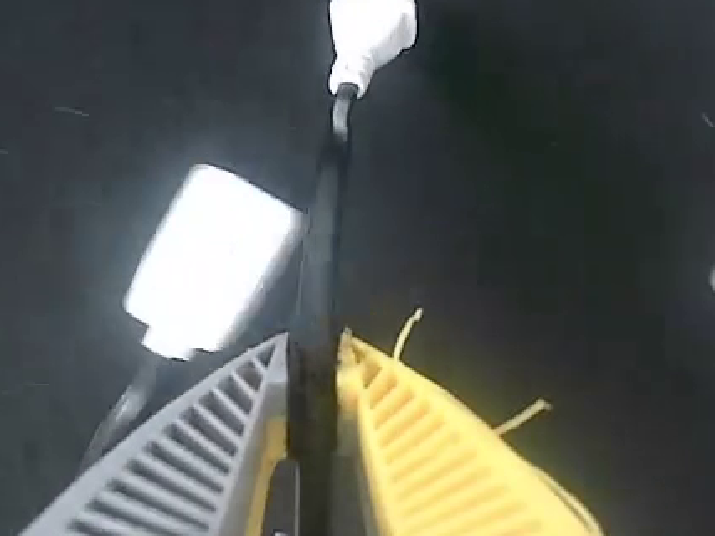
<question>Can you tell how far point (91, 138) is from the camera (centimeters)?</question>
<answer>26.0 cm</answer>
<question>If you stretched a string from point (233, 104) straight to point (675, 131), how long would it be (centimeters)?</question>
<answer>14.0 cm</answer>
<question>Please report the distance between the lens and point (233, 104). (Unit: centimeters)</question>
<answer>25.3 cm</answer>
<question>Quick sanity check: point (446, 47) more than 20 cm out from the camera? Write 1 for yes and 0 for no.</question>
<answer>1</answer>
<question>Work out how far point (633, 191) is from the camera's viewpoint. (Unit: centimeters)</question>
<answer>22.9 cm</answer>
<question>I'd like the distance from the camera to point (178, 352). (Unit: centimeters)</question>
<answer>23.7 cm</answer>
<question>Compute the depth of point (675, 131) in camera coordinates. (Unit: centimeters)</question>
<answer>22.9 cm</answer>
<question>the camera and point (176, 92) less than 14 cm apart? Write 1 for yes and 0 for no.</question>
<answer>0</answer>
